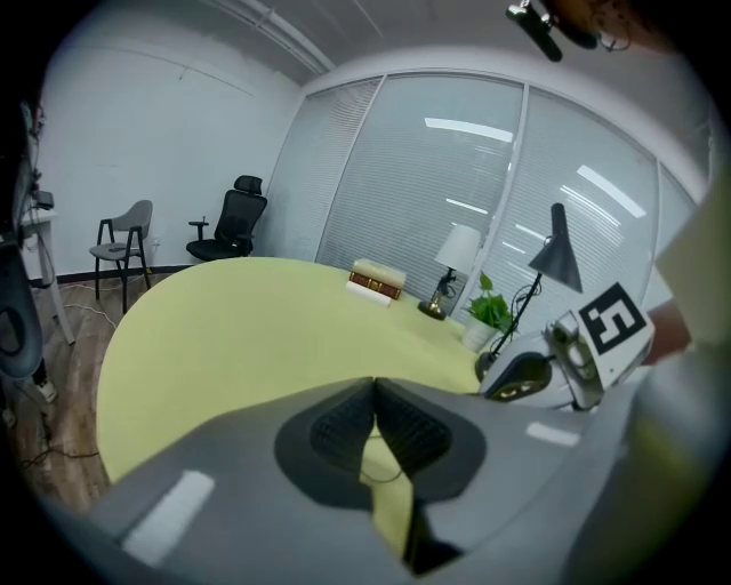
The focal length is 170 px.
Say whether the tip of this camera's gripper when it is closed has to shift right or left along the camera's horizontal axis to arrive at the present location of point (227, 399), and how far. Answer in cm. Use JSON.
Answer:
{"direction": "left", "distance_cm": 16.2}

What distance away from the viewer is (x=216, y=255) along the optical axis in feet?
3.923

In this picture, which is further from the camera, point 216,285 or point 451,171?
point 451,171

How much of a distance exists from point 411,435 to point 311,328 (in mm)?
288

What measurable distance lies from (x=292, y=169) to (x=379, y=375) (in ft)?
6.433

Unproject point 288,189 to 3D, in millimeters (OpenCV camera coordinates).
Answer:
(-814, -1020, 1473)

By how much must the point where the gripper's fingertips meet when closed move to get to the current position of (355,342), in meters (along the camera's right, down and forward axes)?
(-0.036, 0.048, 0.222)

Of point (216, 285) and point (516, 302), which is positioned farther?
point (516, 302)

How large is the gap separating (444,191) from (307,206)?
43.06 inches

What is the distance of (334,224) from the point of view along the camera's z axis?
122.5 cm

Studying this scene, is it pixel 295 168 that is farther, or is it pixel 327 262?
pixel 295 168

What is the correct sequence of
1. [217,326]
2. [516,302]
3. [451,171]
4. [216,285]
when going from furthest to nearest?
[451,171]
[516,302]
[216,285]
[217,326]

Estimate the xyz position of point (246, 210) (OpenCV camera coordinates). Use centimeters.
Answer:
(-128.0, -83.3, 145.7)

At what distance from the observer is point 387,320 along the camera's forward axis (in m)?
0.483

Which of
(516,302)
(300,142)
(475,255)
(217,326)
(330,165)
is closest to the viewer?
(217,326)

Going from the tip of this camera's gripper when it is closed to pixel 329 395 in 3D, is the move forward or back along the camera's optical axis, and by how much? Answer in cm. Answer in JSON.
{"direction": "back", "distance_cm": 3.1}

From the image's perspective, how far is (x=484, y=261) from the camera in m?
0.799

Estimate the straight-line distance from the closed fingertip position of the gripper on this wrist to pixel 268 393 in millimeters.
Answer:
154

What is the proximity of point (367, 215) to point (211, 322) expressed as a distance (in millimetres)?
1061

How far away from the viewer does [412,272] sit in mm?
987

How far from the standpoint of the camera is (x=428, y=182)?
2.888 ft

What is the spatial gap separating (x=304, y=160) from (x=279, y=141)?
0.694m

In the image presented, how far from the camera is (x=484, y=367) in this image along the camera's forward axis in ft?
1.219

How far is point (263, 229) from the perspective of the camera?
1738mm

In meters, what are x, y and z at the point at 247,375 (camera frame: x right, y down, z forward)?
(-0.153, 0.105, 0.175)

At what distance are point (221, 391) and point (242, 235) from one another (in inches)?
62.67

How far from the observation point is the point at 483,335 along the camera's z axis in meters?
0.455
